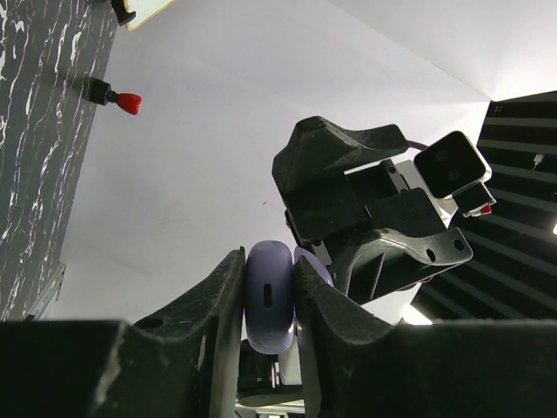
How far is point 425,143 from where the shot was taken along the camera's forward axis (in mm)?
916

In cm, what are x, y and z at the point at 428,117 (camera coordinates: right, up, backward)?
(41.7, 24.8, -90.3)

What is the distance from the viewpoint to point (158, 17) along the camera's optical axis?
665 millimetres

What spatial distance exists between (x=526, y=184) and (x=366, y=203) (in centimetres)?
220.6

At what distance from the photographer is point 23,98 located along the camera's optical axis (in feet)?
1.00

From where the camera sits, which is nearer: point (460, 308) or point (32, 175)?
point (32, 175)

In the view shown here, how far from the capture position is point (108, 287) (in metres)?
0.78

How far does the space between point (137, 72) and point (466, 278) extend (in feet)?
7.18

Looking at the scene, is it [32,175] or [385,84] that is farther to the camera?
[385,84]

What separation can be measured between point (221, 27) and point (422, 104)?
54.2 centimetres

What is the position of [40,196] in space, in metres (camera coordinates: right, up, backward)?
(-0.303, 0.019, -0.441)

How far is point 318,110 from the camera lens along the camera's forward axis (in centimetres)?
81.0

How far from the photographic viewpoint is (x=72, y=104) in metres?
0.47

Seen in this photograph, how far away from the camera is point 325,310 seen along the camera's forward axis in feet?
0.26

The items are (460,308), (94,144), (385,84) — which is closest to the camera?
(94,144)

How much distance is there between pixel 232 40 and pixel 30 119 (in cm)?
49.6

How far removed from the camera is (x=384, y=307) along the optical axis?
3.301ft

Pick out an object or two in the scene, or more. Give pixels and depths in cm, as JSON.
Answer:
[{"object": "purple round charging case", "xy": [268, 296], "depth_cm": 13.2}]
